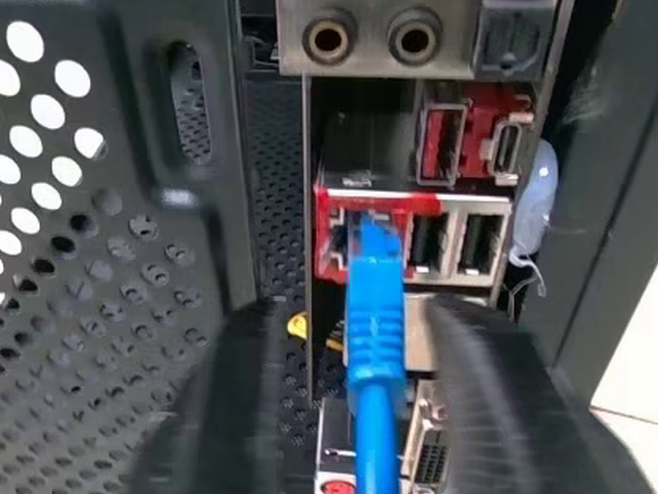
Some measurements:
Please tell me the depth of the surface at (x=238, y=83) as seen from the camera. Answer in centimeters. approximately 9.8 cm
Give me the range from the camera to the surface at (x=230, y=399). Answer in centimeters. approximately 7.1 cm
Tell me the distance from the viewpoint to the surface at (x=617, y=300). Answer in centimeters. approximately 12.5 cm
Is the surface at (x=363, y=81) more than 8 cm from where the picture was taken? yes
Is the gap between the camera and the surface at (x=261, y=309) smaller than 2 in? no
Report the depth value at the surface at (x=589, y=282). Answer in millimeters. approximately 122 mm
